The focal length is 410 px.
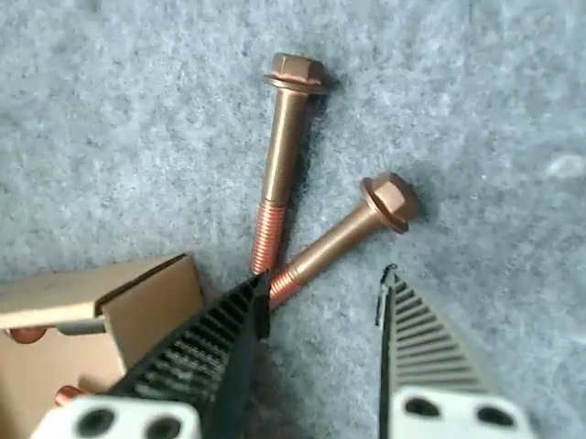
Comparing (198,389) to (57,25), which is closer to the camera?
(198,389)

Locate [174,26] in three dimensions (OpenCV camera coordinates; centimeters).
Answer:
(-4.1, -6.7, 14.3)

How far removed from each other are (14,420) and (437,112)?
253 mm

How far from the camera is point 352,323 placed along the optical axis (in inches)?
5.88

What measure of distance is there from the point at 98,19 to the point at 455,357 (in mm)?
159

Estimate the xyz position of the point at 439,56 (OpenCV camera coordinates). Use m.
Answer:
(0.043, -0.048, 0.122)

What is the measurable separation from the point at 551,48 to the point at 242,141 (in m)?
0.096

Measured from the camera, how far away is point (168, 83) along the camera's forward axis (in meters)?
0.149

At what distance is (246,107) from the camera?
0.467ft

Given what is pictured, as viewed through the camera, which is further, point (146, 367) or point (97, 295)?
point (97, 295)

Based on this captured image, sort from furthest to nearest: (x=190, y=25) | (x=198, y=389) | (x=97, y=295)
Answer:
(x=190, y=25), (x=97, y=295), (x=198, y=389)

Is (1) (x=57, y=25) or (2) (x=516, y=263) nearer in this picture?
(2) (x=516, y=263)

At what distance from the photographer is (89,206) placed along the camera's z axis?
0.172 meters

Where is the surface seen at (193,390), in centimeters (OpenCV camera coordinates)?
(-2.0, 3.4, 8.3)

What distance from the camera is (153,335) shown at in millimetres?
134

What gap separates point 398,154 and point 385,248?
1.25 inches

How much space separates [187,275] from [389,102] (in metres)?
0.096

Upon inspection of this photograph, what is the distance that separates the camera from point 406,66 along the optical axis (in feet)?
0.409

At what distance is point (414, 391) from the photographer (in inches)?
3.05

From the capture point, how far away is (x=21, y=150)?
0.577 ft

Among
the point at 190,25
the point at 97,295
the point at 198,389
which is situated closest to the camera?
the point at 198,389

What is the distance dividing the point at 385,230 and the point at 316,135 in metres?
0.039

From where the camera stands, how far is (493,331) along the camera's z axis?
5.34 inches
